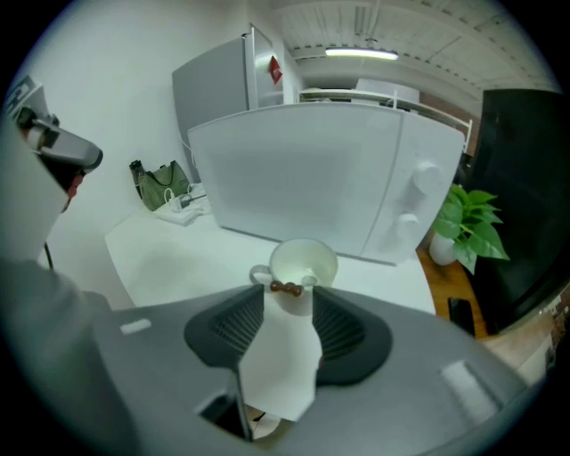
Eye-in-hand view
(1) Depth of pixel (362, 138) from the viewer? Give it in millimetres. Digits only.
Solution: 133
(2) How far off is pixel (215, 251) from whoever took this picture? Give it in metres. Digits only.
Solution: 0.291
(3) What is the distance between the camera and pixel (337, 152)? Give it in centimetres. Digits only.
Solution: 15.4
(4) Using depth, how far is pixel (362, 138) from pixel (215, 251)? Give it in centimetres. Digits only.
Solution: 34.5
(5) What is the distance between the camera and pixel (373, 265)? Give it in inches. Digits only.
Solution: 9.3
